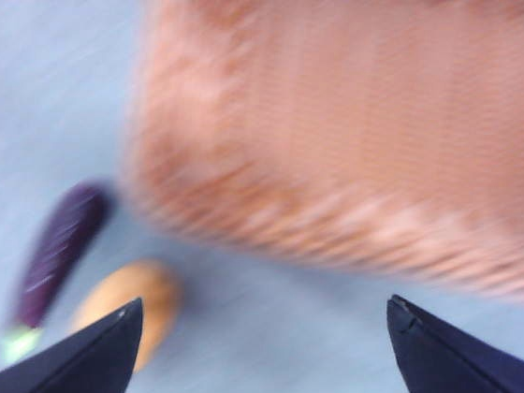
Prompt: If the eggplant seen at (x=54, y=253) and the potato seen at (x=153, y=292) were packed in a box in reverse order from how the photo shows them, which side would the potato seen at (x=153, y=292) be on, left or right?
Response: left

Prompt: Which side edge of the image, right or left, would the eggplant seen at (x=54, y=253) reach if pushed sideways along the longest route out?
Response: right

